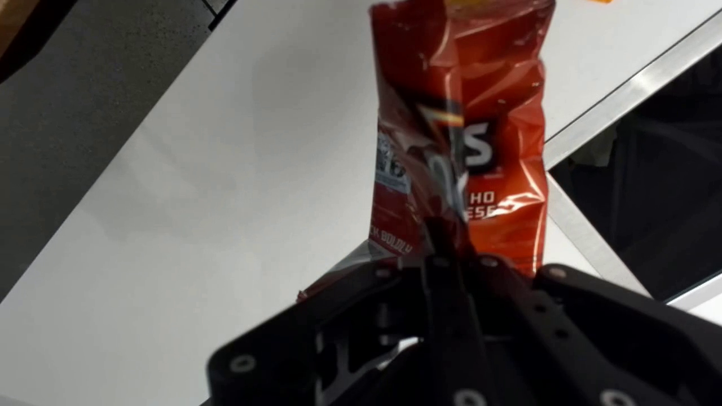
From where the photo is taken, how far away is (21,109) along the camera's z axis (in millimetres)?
1327

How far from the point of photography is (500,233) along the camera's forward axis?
0.148m

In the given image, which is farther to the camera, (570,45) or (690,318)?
(570,45)

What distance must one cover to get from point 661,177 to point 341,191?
0.222m

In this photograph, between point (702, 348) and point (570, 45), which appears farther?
point (570, 45)

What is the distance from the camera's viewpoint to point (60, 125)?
1339mm

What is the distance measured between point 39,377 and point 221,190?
1.030 ft

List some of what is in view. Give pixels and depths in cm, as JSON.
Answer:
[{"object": "crinkly red-orange bag", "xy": [507, 151], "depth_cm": 14.2}]

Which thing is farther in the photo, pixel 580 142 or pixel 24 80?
pixel 24 80

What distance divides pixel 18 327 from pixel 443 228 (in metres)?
0.457

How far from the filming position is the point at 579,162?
281 mm

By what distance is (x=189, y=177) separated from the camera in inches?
12.33

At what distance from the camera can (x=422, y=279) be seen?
11.9 cm

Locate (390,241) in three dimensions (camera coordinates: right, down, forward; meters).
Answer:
(0.010, 0.014, 0.159)

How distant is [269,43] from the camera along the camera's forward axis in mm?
267

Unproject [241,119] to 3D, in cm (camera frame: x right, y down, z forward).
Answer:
(-8.6, -6.0, 29.1)

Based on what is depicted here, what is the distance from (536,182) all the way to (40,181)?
5.744ft

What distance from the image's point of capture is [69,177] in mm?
1418
